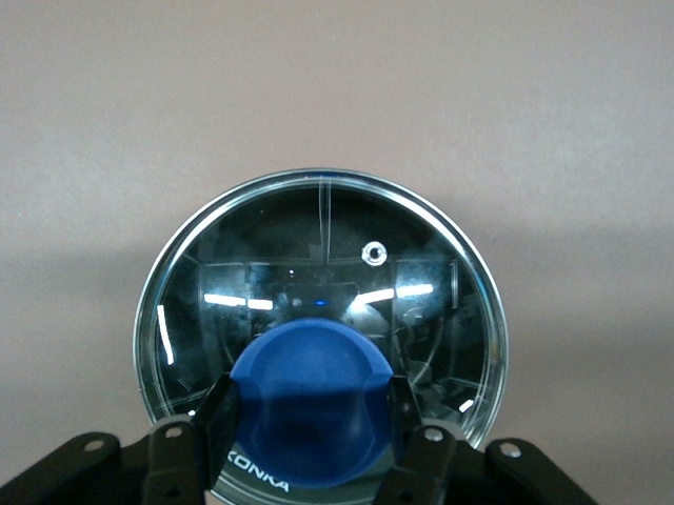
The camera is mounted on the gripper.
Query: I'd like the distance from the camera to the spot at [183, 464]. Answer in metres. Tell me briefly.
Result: Around 0.093 m.
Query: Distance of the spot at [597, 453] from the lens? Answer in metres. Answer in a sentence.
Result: I'd estimate 0.274 m.
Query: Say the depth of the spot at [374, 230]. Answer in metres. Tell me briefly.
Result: 0.188 m, roughly.
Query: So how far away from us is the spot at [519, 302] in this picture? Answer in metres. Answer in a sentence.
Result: The camera is 0.266 m from the spot at [519, 302].
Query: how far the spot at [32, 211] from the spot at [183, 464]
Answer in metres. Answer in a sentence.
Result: It's about 0.252 m.
